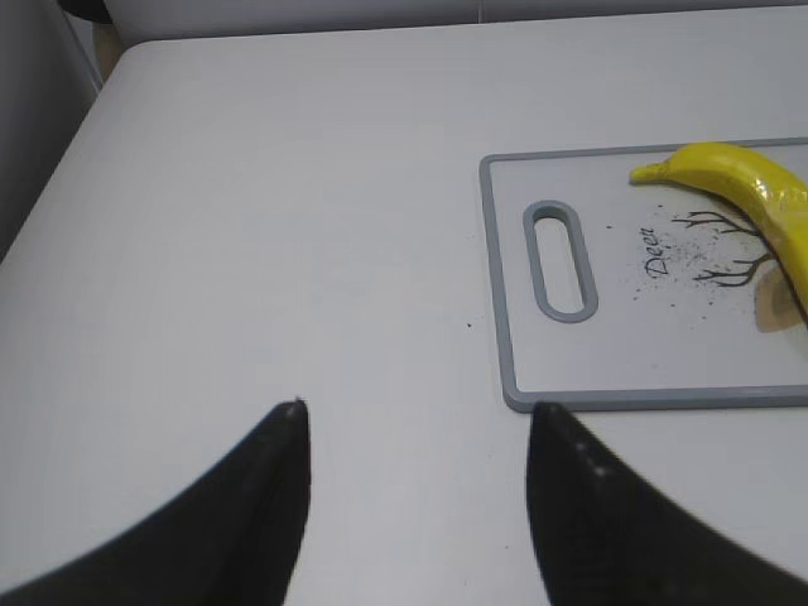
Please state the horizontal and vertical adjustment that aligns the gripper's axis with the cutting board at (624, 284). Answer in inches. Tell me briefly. It's 5.6in to the right and 3.0in down.
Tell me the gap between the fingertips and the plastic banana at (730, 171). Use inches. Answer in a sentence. The Euclidean distance from the gripper fingertips to the plastic banana at (730, 171) is 16.1in.
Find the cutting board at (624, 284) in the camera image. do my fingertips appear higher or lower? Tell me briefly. The fingertips are lower in the camera image.
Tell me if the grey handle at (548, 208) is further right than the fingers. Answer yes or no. Yes.
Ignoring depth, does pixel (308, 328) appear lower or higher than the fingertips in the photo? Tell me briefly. In the photo, pixel (308, 328) appears higher than the fingertips.
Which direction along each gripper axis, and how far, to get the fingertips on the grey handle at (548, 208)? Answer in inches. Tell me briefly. Go 4.0in to the right, 1.5in down and 14.2in forward.
